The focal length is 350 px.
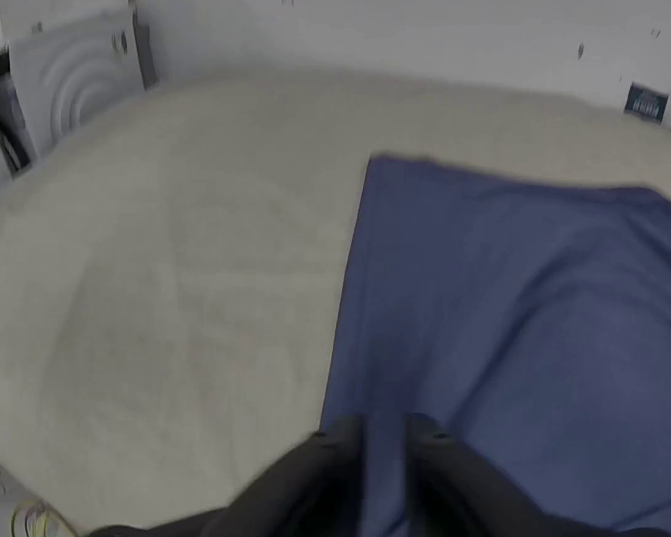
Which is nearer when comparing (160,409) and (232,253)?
(160,409)

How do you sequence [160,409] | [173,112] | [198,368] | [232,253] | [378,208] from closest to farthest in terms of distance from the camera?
1. [160,409]
2. [198,368]
3. [232,253]
4. [378,208]
5. [173,112]

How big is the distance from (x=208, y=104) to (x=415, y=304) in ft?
2.42

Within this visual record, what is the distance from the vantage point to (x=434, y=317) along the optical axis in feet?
0.93

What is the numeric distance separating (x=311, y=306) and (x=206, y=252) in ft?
0.46

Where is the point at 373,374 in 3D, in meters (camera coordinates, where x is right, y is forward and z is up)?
(0.027, 0.250, -0.078)

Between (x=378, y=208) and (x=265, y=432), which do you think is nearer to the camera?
(x=265, y=432)

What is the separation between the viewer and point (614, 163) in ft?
1.64

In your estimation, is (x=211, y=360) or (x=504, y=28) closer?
(x=211, y=360)

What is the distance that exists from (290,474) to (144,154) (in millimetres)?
663

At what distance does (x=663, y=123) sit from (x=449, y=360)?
1371mm

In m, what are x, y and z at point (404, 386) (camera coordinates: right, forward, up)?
(0.048, 0.241, -0.086)

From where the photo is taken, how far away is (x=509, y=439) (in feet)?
0.66

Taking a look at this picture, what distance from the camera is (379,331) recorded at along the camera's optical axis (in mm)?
278

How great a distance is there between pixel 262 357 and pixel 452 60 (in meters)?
1.10

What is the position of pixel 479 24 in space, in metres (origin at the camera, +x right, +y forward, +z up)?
(0.423, 0.853, 0.770)

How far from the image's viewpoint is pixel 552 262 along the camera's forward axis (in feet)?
1.05

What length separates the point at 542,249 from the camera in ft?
1.09

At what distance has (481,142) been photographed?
0.54 metres

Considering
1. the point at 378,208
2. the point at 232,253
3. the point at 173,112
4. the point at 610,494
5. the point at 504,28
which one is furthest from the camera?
the point at 504,28

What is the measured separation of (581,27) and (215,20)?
4.160ft

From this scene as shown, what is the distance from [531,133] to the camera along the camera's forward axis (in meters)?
0.58

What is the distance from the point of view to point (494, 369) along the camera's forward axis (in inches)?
9.60
